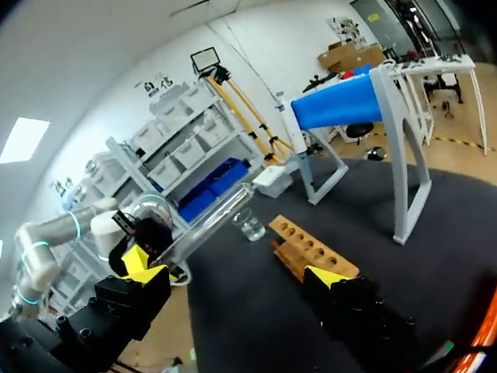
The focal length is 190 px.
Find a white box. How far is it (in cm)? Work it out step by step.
Location: (165, 174)
Edges: (156, 182), (174, 164)
Span in the image = sqrt((174 - 156)^2 + (182 - 164)^2) = 25 px
Physical span ≈ 25.0 cm
Depth = focal length * physical span / span in the image = 190 * 25.0 / 25 = 190.0 cm
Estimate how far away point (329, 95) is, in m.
0.254
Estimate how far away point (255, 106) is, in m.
2.343
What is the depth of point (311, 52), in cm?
231.1
